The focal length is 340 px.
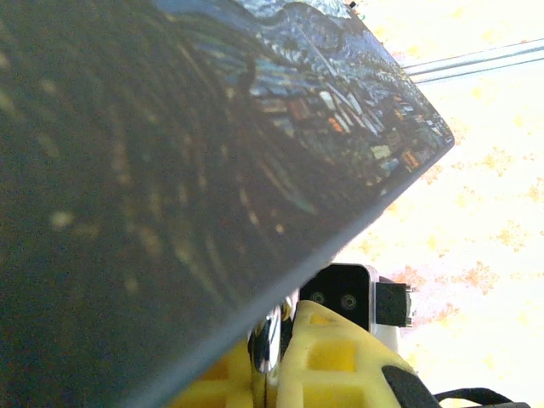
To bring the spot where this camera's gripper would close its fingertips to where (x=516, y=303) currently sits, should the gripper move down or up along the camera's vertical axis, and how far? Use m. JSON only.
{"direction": "down", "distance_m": 0.137}

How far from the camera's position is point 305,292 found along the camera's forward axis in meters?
0.20

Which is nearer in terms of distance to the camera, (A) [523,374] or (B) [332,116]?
(B) [332,116]

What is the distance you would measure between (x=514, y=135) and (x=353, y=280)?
0.63m

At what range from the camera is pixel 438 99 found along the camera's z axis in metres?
0.68

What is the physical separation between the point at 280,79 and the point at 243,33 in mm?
13

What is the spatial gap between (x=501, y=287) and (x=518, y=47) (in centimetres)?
44.6

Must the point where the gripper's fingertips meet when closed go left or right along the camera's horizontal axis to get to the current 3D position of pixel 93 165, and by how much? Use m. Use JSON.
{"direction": "left", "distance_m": 0.028}

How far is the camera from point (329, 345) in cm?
7.1

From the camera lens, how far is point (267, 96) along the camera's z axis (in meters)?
0.07

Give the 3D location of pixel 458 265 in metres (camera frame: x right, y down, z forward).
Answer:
(0.353, 0.113, 0.615)

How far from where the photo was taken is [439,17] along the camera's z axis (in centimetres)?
55.1

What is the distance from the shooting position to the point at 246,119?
0.219ft

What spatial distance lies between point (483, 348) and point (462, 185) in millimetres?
295

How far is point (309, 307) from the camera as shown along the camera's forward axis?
0.09m

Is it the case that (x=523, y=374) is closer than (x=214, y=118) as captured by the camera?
No

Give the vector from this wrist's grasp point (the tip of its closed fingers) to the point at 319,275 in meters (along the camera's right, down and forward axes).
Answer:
(0.029, 0.007, 0.102)

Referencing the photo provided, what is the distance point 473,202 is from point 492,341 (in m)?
0.25

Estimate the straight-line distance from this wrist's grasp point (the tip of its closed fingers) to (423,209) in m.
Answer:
0.63

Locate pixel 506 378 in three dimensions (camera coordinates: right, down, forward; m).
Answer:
(0.405, 0.296, 0.564)

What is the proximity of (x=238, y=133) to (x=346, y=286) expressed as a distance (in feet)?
0.48

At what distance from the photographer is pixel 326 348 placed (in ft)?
0.23

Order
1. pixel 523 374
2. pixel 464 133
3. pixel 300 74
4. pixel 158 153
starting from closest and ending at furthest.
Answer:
pixel 158 153 < pixel 300 74 < pixel 523 374 < pixel 464 133

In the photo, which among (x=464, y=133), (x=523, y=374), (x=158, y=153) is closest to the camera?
(x=158, y=153)

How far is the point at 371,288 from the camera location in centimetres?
18.1

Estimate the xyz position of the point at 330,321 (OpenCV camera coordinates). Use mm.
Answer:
(15, 29, 82)

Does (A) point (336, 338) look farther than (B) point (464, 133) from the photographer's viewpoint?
No
